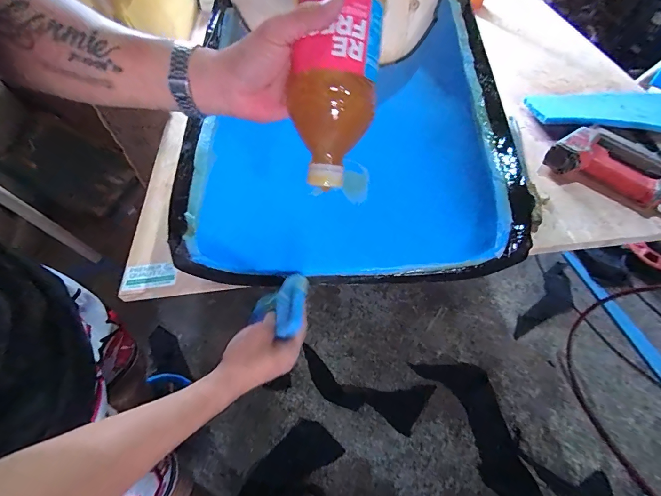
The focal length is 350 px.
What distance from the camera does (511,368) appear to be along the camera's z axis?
112.4 centimetres

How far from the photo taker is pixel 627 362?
111.7 cm

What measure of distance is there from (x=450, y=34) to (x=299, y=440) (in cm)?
105.2

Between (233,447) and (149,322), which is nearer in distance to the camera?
(233,447)

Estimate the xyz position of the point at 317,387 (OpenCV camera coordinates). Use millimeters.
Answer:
(-42, 438, 1103)

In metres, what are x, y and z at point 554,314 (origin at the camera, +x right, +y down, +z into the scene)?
(0.775, 0.229, 1.209)

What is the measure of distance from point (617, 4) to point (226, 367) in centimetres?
245.4

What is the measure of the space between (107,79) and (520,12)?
116.5 cm

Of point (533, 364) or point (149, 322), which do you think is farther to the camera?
point (149, 322)

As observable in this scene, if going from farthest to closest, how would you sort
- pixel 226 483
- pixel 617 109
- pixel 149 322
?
pixel 149 322 → pixel 226 483 → pixel 617 109

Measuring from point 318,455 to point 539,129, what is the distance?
0.982 m

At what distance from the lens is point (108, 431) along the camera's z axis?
0.991 feet

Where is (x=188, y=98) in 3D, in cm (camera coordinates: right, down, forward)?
(-12.0, -12.6, 29.7)

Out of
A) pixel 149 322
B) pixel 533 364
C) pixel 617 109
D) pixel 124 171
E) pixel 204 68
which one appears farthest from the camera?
pixel 124 171

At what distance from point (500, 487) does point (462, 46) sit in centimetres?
104.2

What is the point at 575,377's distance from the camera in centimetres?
110.2

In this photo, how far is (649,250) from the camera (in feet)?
4.184

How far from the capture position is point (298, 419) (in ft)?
3.450

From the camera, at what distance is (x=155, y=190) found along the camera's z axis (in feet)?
2.141

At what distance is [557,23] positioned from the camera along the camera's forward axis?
969mm

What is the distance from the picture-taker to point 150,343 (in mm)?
1219

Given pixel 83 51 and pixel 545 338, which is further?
pixel 545 338

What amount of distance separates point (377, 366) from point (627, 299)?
2.994 feet
